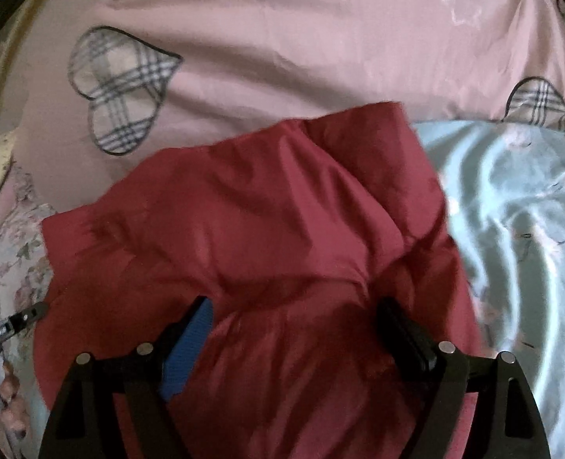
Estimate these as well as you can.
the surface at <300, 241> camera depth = 11.6 cm
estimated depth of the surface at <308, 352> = 9.6 cm
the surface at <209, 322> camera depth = 10.7 cm
